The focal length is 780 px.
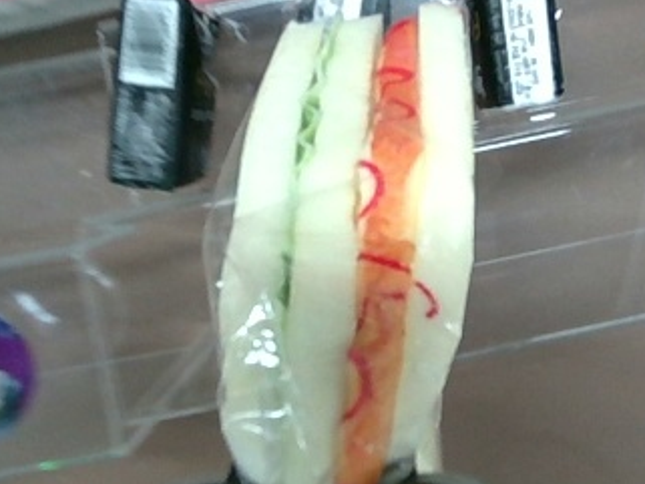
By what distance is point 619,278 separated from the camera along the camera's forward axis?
0.414 metres

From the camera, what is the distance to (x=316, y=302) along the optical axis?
141mm

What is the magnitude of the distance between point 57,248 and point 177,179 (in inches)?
6.90

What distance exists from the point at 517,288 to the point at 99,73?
0.256m

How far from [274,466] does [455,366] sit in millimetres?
314

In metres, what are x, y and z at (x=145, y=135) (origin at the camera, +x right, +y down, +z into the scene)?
(-0.065, -0.040, 0.288)

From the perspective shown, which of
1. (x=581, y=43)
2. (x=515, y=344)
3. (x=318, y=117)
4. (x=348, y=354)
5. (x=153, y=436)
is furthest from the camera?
(x=153, y=436)

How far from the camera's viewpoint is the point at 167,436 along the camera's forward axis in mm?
452

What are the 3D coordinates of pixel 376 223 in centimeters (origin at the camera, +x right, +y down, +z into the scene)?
(1.1, -0.4, 14.8)

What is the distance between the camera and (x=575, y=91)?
1.326 ft

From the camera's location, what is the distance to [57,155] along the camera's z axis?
436 millimetres

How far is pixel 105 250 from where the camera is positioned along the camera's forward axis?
44.1cm

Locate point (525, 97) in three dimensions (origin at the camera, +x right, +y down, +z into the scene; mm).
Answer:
(73, -52, 272)

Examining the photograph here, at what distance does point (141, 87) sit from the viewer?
0.286 meters

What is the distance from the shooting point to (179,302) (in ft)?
1.445

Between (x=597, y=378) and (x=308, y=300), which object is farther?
(x=597, y=378)

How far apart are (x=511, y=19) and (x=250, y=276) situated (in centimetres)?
16.9

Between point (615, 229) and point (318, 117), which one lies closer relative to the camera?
point (318, 117)

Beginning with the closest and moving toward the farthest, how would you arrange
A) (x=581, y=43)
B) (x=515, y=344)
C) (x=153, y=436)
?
(x=581, y=43)
(x=515, y=344)
(x=153, y=436)

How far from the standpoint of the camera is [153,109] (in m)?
0.287

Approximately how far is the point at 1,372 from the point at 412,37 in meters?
0.182

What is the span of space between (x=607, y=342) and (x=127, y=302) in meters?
0.266

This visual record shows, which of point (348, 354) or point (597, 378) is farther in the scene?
point (597, 378)
